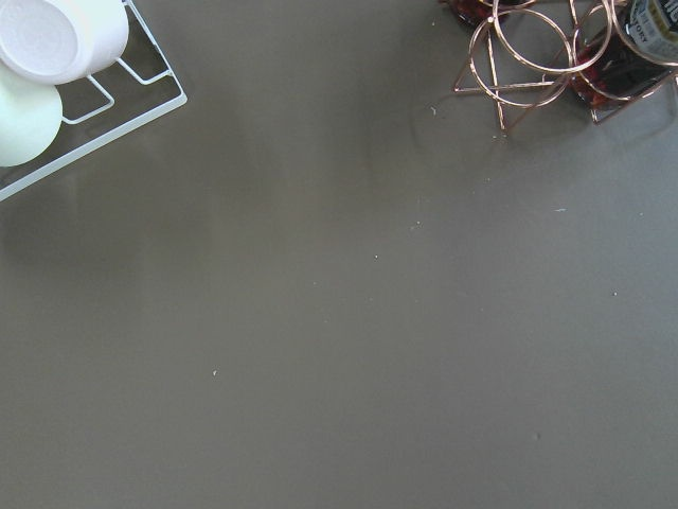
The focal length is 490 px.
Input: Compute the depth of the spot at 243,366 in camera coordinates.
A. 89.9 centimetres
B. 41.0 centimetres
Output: B. 41.0 centimetres
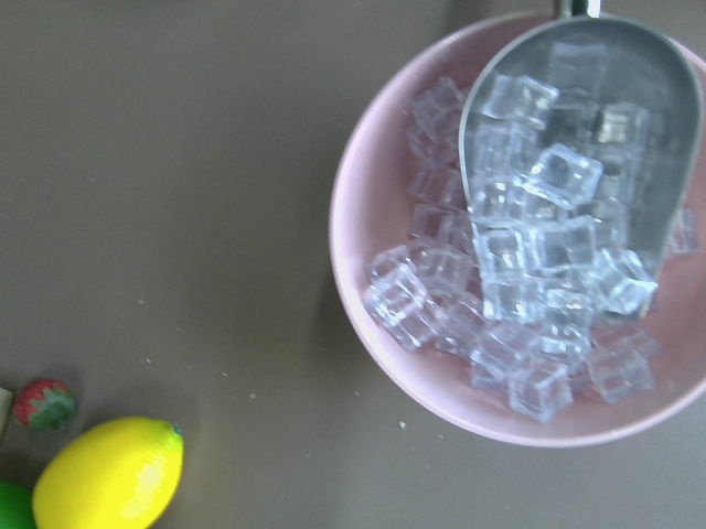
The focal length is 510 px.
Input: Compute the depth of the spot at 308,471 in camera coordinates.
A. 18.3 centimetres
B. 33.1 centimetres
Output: B. 33.1 centimetres
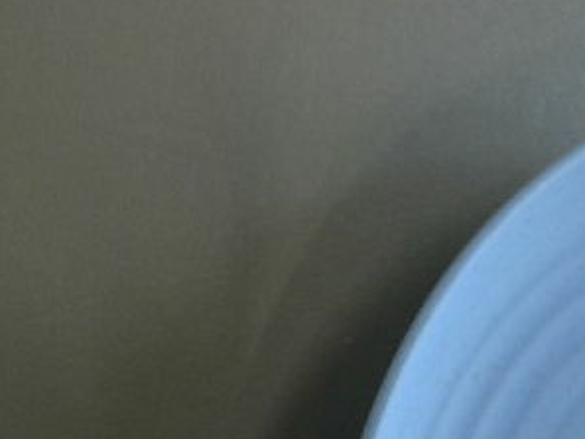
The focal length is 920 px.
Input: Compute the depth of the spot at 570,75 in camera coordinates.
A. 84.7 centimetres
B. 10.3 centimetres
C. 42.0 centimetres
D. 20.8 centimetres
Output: D. 20.8 centimetres
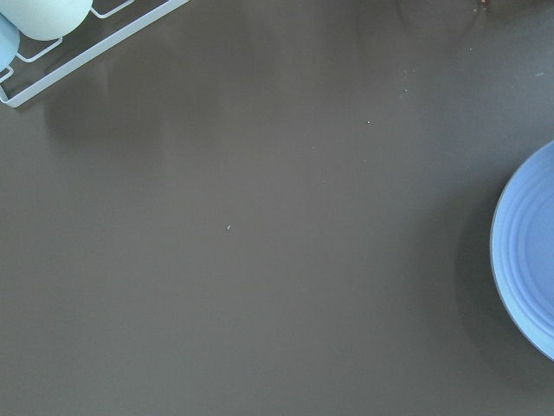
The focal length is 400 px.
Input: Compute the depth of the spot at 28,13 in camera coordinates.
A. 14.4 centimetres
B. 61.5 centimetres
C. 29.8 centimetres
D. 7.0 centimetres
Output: C. 29.8 centimetres
